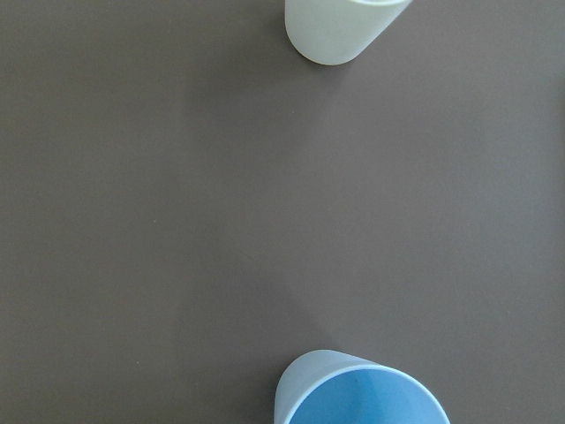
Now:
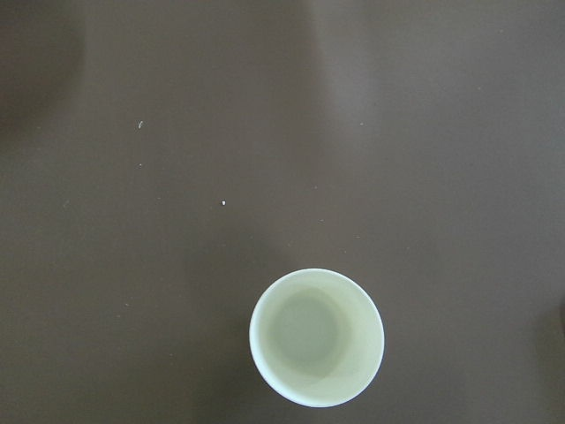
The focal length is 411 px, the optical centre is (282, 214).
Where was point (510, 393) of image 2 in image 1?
[532, 134]
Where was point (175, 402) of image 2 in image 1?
[172, 69]
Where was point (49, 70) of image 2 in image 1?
out of view
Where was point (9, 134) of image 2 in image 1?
out of view
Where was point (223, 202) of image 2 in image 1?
out of view
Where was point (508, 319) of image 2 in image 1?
[542, 65]
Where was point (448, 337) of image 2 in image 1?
[479, 68]
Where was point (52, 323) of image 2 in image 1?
out of view
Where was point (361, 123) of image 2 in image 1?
out of view
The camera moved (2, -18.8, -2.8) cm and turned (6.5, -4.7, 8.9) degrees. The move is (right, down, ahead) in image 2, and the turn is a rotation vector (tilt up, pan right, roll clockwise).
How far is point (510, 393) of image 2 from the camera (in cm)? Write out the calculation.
In image 1: (532, 134)
Lens distortion: small
With the camera's turn undone = (532, 134) rotated by (-6.5, 4.7, -8.9) degrees = (562, 137)
Parallax in y = 137 − 393 = -256 px
Pixels from centre = 137 − 214 = -77 px
Depth = (focal length × move down − pixels from centre × move ahead) / parallax = (411 × (-18.8) − (-77) × (-2.8)) / (-256) = (-7726.8 − 215.6) / (-256) = -7942.4 / (-256) = 31.0 cm
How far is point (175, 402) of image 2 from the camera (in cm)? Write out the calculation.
In image 1: (172, 69)
Lens distortion: small
With the camera's turn undone = (172, 69) rotated by (-6.5, 4.7, -8.9) degrees = (194, 137)
Parallax in y = 137 − 402 = -265 px
Pixels from centre = 137 − 214 = -77 px
Depth = (focal length × move down − pixels from centre × move ahead) / parallax = (411 × (-18.8) − (-77) × (-2.8)) / (-265) = (-7726.8 − 215.6) / (-265) = -7942.4 / (-265) = 30.0 cm
